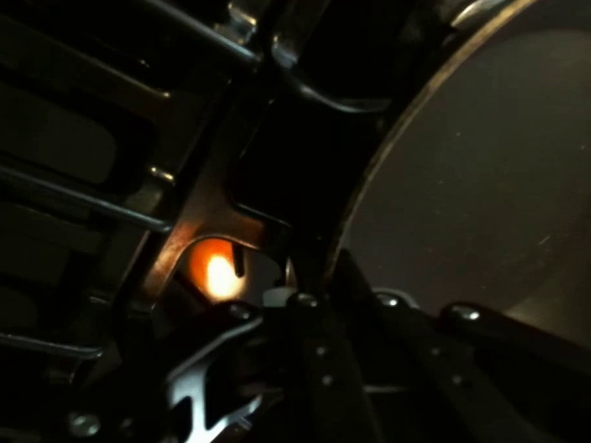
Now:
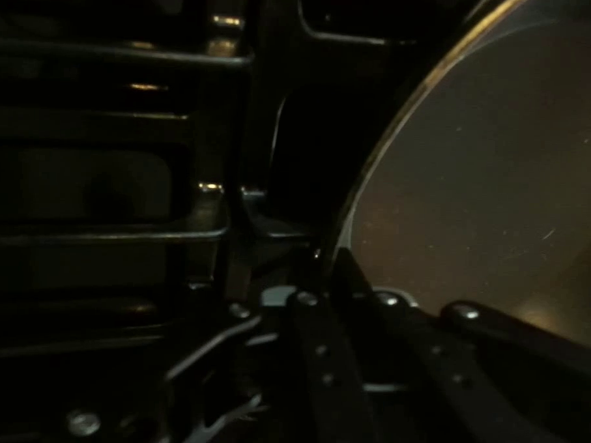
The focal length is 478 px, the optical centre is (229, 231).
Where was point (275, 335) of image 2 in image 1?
on the gripper
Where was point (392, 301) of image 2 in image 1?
on the gripper
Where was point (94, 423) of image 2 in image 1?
on the gripper
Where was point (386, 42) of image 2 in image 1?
[289, 225]
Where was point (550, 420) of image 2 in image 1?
on the gripper
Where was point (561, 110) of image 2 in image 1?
hidden
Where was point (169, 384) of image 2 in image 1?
on the gripper
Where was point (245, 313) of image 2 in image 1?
on the gripper
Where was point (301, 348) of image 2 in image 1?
on the gripper
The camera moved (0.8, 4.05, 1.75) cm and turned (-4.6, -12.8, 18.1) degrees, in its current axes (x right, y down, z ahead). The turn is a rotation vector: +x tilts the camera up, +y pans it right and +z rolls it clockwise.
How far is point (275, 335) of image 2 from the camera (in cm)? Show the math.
Same point in image 1: it moves with the camera, so can't triangulate
Depth by eye ≈ 12.1 cm
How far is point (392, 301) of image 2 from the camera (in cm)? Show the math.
Same point in image 1: it moves with the camera, so can't triangulate
Depth by eye ≈ 12.8 cm
